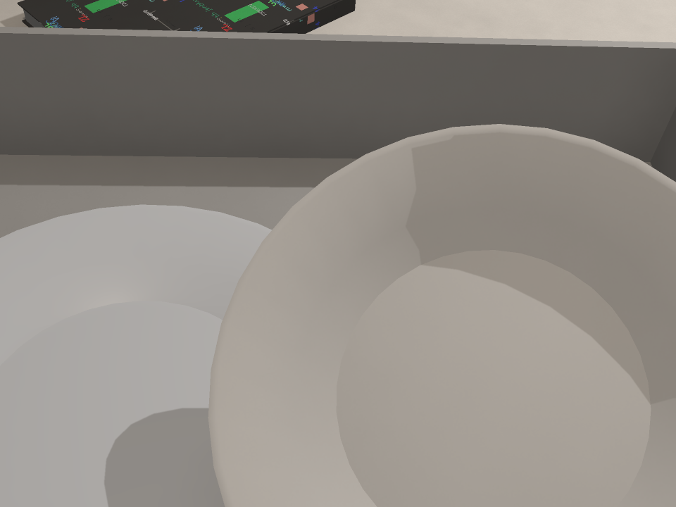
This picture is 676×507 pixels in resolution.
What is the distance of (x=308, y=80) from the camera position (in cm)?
38.4

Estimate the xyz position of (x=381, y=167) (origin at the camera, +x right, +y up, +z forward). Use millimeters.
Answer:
(16, 31, 285)

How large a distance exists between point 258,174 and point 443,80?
0.344 ft

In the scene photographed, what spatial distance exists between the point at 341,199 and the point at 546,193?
2.85 inches

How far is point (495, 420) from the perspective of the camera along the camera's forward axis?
0.271 meters

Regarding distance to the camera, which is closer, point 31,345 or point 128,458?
point 128,458

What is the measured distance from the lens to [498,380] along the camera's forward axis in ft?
0.900

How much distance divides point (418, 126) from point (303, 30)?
0.443 feet

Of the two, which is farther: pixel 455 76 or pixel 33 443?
pixel 455 76

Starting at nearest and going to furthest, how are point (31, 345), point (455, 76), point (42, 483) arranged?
1. point (42, 483)
2. point (31, 345)
3. point (455, 76)

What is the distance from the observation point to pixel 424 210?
0.289 metres

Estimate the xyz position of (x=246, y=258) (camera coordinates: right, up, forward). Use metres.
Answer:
(-0.040, -0.002, 0.353)

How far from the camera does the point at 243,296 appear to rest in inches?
10.96

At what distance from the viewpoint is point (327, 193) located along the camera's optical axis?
285 mm

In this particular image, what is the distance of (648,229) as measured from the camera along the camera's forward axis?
0.881 feet

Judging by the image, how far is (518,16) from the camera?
0.534 m

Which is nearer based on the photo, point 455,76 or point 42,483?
point 42,483

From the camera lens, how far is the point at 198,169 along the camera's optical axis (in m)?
0.410

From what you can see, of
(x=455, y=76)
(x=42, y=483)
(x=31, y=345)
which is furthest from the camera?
(x=455, y=76)

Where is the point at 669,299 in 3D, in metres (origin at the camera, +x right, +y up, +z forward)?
(0.111, -0.015, 0.266)

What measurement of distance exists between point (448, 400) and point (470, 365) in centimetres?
1.4

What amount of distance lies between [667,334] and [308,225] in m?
0.127
